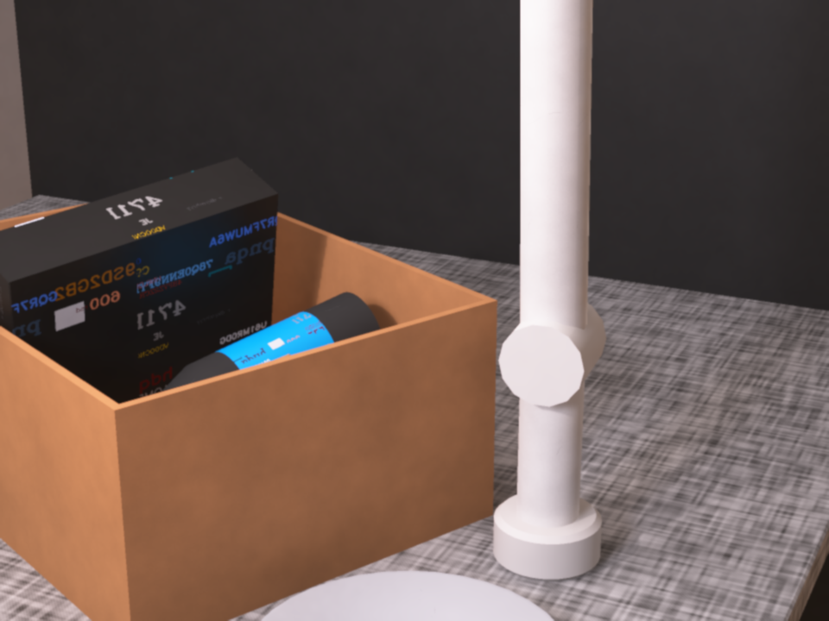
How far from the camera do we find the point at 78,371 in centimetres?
108.2

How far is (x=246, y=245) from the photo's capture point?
111.9cm

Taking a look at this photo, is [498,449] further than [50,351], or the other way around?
[498,449]

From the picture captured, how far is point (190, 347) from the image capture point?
114.2 centimetres

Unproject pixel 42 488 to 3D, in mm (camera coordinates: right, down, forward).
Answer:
(-247, 118, 998)

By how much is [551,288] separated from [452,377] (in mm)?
120

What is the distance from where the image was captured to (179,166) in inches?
71.34

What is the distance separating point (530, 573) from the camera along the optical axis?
1.024m

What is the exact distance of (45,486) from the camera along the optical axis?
3.259 ft

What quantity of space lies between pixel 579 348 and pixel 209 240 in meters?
0.294

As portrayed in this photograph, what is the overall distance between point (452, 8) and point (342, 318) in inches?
23.51

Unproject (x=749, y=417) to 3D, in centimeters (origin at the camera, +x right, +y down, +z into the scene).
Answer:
(28.5, 9.1, 128.1)

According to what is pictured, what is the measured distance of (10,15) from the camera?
11.680 feet

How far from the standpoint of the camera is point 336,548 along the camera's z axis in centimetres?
102.5

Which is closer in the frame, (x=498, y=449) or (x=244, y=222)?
(x=244, y=222)

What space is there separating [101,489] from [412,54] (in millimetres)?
830

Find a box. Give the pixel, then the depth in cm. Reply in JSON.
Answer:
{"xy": [144, 278], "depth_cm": 107.2}

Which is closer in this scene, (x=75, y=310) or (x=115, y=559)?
(x=115, y=559)
